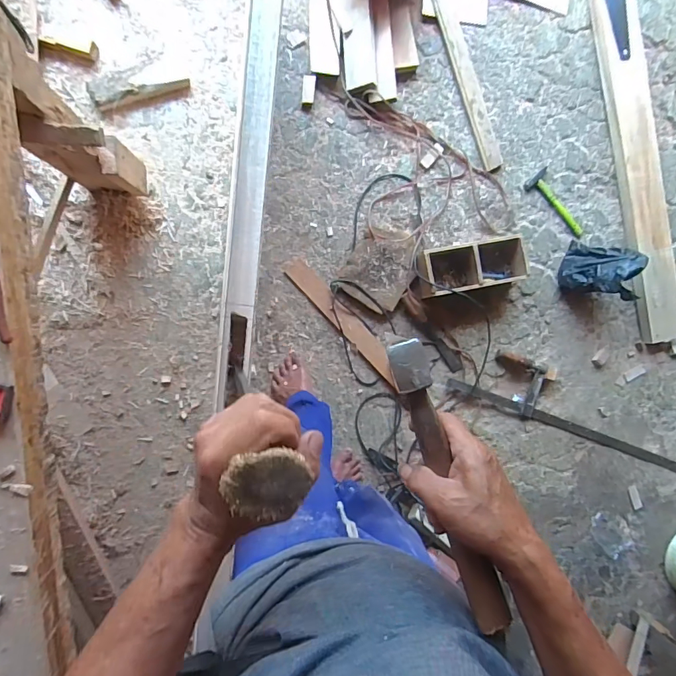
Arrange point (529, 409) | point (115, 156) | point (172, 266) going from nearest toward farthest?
point (115, 156) < point (172, 266) < point (529, 409)

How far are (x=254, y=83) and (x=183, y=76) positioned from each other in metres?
0.84

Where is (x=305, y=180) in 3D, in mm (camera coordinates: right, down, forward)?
(-87, -431, 1233)

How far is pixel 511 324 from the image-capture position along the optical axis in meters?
1.31

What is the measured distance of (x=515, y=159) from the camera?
129.9 centimetres

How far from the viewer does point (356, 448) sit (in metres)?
1.25

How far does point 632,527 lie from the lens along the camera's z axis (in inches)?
54.19

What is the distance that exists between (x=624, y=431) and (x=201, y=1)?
1.74 meters

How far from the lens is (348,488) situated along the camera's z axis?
980 millimetres

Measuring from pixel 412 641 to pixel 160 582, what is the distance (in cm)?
18.7

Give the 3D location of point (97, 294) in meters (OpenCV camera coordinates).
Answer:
(-0.607, -0.108, 1.147)

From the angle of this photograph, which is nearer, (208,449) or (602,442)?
(208,449)

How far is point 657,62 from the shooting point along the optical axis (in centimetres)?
134.4

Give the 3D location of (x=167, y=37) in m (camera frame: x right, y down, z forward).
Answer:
(-0.432, -0.764, 1.172)

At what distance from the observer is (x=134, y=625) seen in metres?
0.31

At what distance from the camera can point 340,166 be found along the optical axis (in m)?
1.25

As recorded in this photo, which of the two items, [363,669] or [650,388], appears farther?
[650,388]

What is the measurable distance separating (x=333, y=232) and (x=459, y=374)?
21.84 inches

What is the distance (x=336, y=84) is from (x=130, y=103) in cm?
53.0

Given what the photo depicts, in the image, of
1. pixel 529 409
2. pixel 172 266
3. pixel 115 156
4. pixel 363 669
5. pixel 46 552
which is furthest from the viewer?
pixel 529 409

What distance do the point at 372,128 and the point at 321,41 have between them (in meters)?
0.25

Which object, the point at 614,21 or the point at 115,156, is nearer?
the point at 115,156

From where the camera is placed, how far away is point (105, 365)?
3.778 feet
